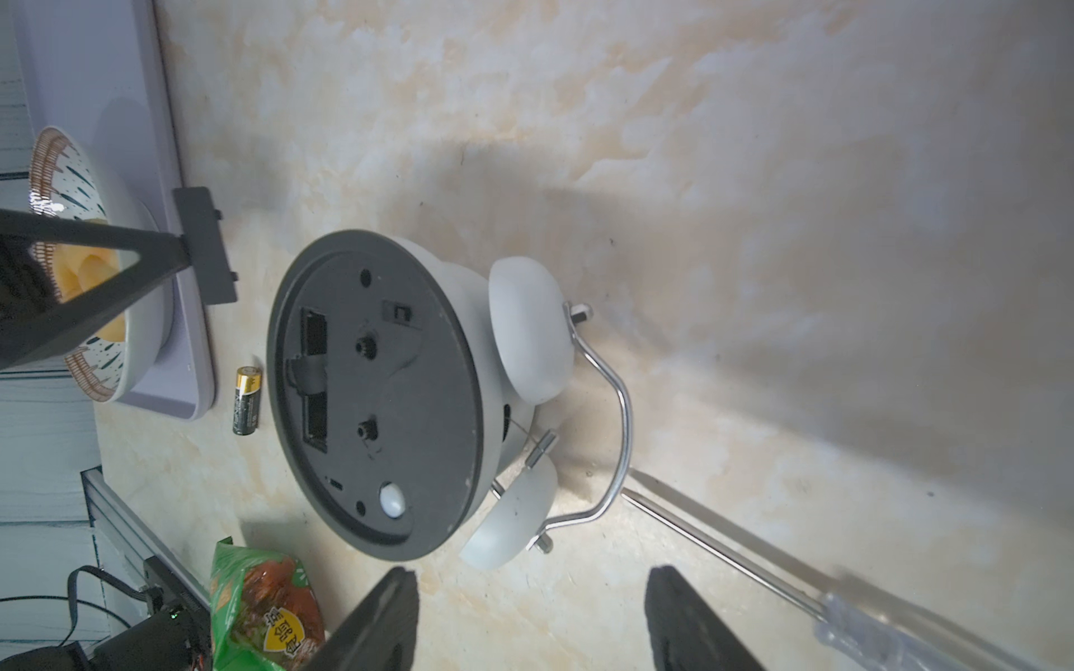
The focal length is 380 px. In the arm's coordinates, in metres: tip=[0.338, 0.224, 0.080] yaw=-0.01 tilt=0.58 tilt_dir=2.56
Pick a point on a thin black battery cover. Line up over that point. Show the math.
Thin black battery cover: pixel (205, 246)
Spot straight below the gripper: (617, 474)
Offset right in the image ≈ -0.202 m
Offset up in the image ≈ 0.082 m
Image right, in the arm's axes = (cos(yaw), sin(yaw)) = (cos(-0.01), sin(-0.01)) = (1.000, -0.010)
Image up, in the arm's axes = (-sin(yaw), cos(yaw)) = (0.010, 1.000)
Move = offset right × image right + offset up × image up = -0.202 × (1.000, -0.010) + 0.082 × (0.010, 1.000) = (-0.201, 0.084) m
Target = tip + move = (0.338, 0.224) + (-0.201, 0.084) = (0.137, 0.308) m
Length of the move = √((-0.201)² + 0.084²) = 0.218 m
Lined up before moving (within 0.02 m)? 0.218 ≥ 0.02, so no
